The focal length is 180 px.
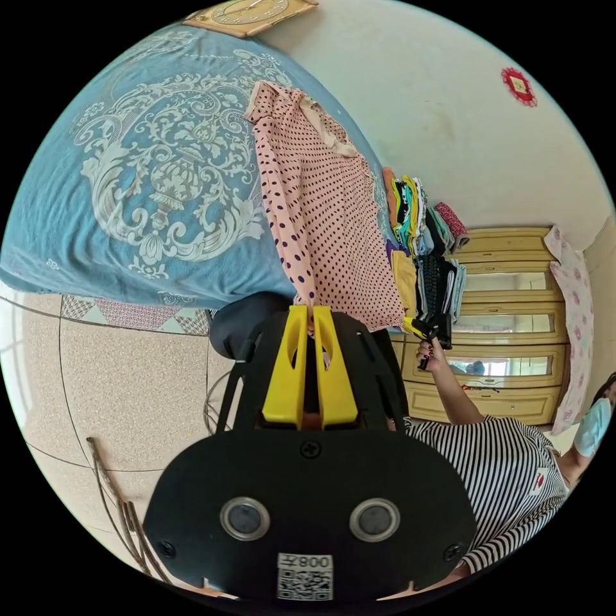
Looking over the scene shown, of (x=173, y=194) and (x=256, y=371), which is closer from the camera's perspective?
(x=256, y=371)

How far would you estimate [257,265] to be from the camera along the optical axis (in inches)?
9.61

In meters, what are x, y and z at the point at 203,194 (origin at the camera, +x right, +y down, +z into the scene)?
(-0.133, -0.147, 0.173)

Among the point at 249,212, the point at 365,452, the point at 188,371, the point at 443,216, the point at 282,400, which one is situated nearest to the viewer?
the point at 365,452

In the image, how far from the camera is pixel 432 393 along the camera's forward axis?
1350mm

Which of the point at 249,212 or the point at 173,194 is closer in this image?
the point at 173,194

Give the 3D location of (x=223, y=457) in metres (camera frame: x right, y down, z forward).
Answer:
(-0.028, 0.045, 0.042)

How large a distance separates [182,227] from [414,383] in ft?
6.190

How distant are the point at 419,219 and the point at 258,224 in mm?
859

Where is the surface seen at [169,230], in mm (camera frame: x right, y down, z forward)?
(-153, -90, 147)

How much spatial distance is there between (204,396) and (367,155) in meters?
1.338

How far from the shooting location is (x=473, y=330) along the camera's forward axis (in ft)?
3.957

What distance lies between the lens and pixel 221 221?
0.636ft

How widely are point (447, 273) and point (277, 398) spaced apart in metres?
1.238

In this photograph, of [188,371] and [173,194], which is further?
[188,371]

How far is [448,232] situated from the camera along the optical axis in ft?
3.220

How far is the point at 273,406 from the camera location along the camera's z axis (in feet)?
0.209

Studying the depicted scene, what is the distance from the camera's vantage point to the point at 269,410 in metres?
0.062

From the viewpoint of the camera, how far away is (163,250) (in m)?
0.152

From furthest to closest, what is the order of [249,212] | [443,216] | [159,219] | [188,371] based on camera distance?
[443,216] → [188,371] → [249,212] → [159,219]

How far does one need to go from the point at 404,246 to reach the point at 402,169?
58.3cm

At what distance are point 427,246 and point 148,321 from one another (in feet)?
5.175

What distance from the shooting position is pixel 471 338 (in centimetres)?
120.7
